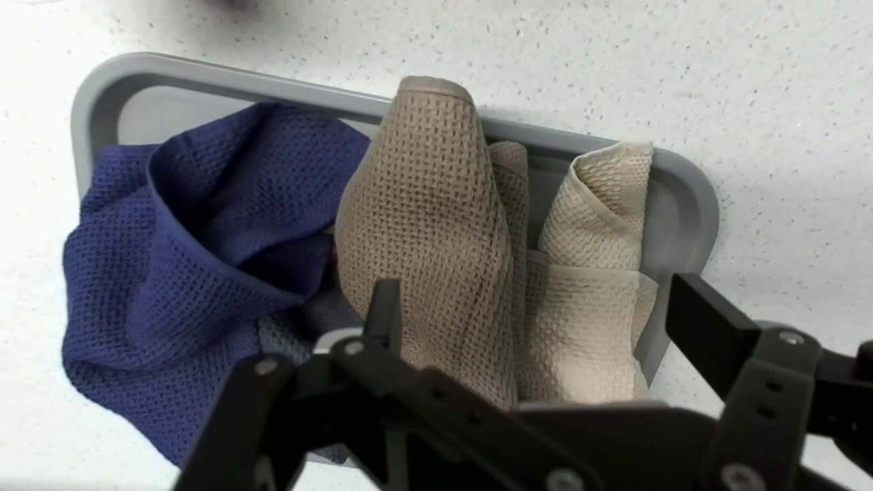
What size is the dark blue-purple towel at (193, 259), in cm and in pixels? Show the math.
Actual span ≈ 20.6 cm
Opposite edges: (131, 422), (254, 105)
Apparent span = √((254 - 131)² + (422 - 105)²) = 340 px
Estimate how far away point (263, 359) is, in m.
0.11
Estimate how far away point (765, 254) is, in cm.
35.0
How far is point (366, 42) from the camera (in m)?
0.30
